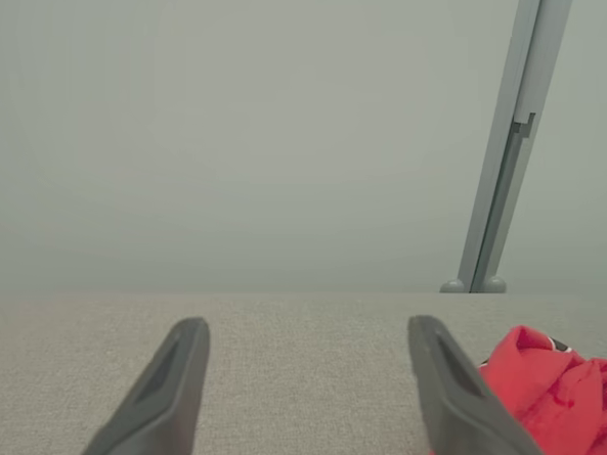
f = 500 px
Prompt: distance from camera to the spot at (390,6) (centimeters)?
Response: 65.5 centimeters

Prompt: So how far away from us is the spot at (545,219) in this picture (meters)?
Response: 0.794 meters

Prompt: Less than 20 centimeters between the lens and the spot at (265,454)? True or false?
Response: false

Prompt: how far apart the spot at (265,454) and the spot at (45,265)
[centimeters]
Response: 56.9 centimeters

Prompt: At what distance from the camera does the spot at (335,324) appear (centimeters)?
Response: 42.8 centimeters

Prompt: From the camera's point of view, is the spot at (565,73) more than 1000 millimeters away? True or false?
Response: false

